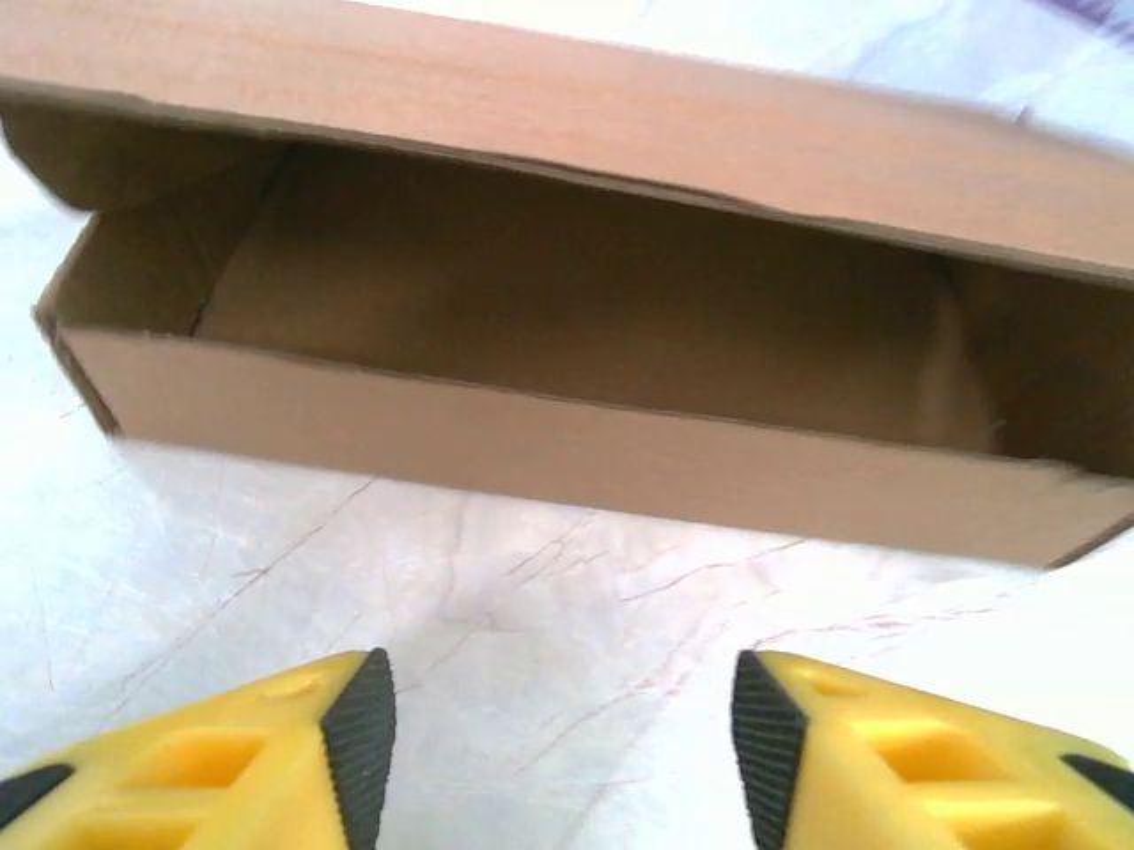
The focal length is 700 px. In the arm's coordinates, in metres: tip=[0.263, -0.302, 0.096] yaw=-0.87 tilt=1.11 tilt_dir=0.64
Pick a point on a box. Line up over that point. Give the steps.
Box: at (567, 337)
Going straight down, the gripper lands at: (517, 797)
Gap right in the picture ≈ 0.012 m
Gap up in the picture ≈ 0.137 m
Picture right, in the arm's axes = (cos(yaw), sin(yaw)) = (cos(-0.87), sin(-0.87)) = (0.645, -0.764)
Picture up, in the arm's axes = (-sin(yaw), cos(yaw)) = (0.764, 0.645)
Move = gap right × picture right + gap up × picture up = 0.012 × (0.645, -0.764) + 0.137 × (0.764, 0.645) = (0.112, 0.079) m
Target = tip + move = (0.263, -0.302) + (0.112, 0.079) = (0.375, -0.223) m
Distance to move = √(0.112² + 0.079²) = 0.137 m
Lined up to begin with (within 0.02 m)? 0.137 ≥ 0.02, so no
